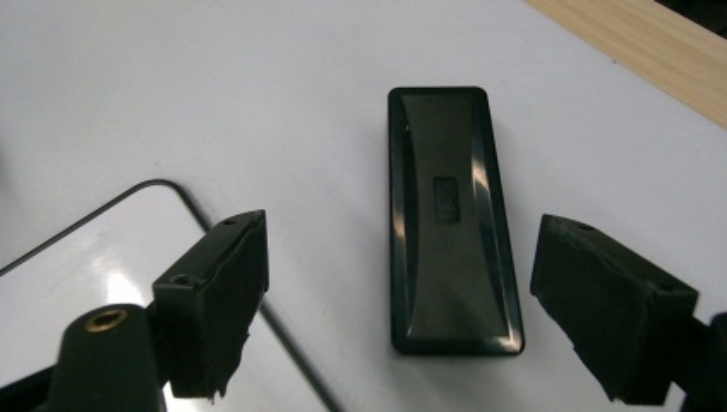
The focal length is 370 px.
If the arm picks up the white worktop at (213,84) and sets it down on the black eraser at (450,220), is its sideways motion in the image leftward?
no
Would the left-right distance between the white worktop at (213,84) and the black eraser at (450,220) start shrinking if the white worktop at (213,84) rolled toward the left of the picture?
no
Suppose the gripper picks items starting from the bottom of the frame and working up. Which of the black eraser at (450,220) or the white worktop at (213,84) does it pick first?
the black eraser
